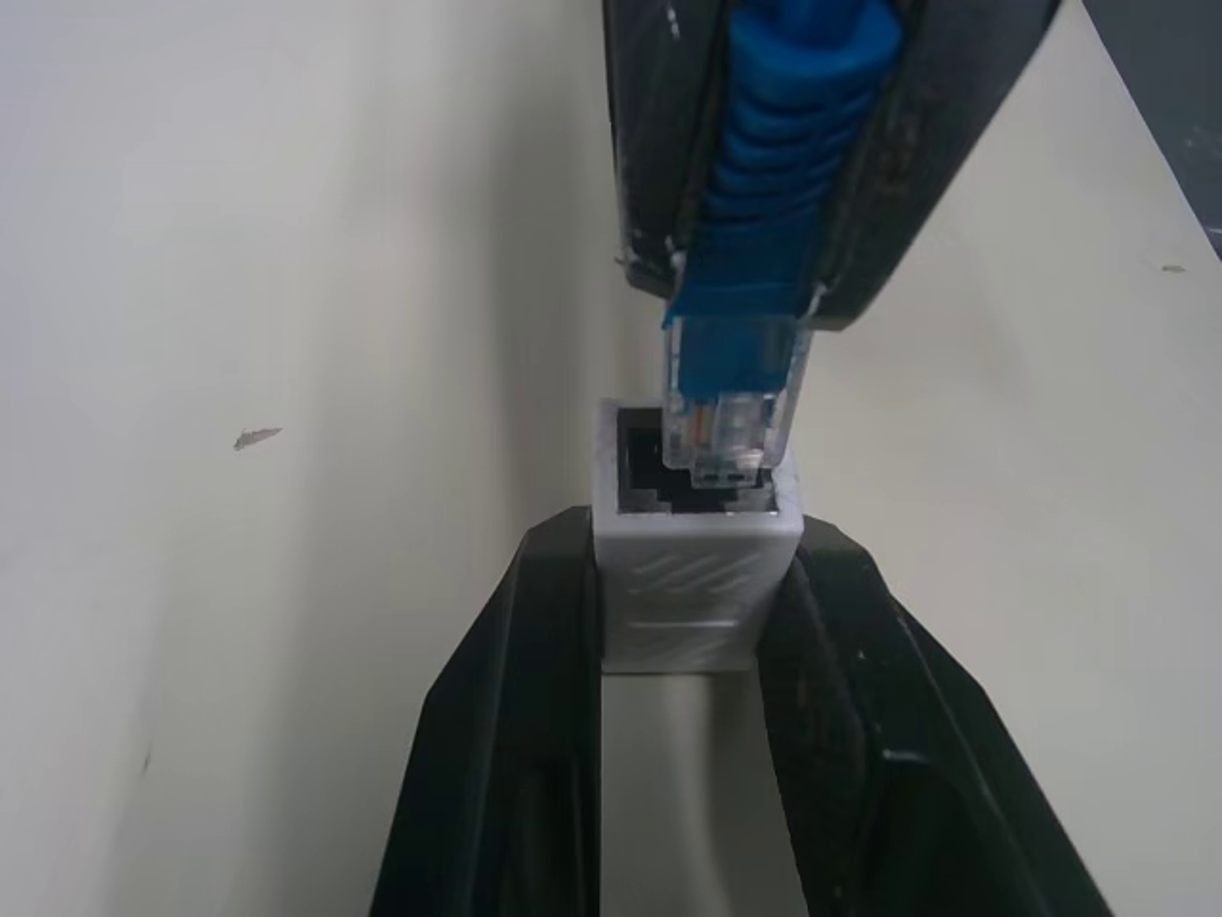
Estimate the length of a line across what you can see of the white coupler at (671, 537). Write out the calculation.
Actual size ≈ 2.0 cm
Edges: (594, 537), (800, 537)
Size in the image = 800 - 594 = 206 px
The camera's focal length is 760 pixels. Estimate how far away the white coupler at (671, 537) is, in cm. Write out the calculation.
Distance = focal length · actual size / size in the image = 760 · 2.0 / 206 = 7.4 cm
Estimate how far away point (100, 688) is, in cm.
9.9
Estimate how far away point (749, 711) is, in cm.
9.5
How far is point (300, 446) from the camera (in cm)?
11.6
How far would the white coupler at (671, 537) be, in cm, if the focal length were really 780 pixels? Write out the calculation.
Distance = focal length · actual size / size in the image = 780 · 2.0 / 206 = 7.6 cm
